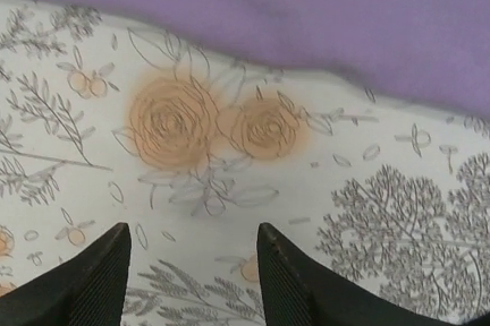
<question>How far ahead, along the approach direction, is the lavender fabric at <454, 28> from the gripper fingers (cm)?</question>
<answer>6.8</answer>
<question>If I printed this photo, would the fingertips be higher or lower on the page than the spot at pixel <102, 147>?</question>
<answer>lower</answer>
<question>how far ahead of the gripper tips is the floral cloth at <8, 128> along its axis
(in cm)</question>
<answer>7.6</answer>
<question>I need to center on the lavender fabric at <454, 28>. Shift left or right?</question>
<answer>right</answer>
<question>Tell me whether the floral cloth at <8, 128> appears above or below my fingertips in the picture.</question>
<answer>above</answer>
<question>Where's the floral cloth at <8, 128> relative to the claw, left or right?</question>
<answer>left</answer>
